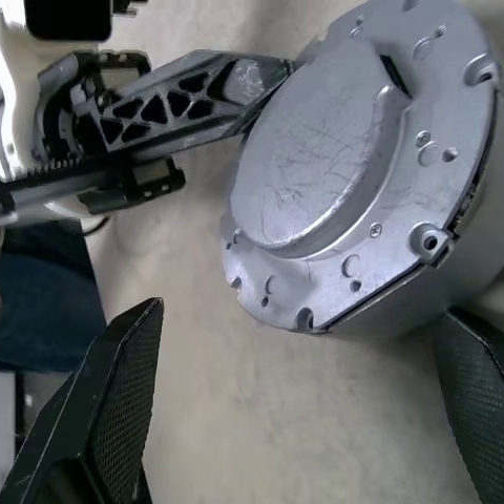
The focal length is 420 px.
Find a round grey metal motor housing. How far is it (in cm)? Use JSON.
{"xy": [385, 194], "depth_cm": 8.4}
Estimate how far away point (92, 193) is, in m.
0.152
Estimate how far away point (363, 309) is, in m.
0.083
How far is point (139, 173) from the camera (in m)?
0.148
